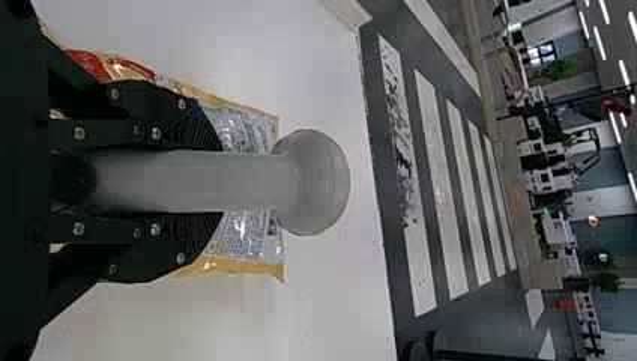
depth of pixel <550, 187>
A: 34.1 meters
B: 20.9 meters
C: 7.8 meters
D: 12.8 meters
C: 7.8 meters

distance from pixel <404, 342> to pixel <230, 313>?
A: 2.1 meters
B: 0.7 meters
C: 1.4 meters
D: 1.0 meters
A: 2.1 meters

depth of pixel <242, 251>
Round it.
0.3 meters

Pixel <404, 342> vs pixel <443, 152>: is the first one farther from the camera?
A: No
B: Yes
A: No

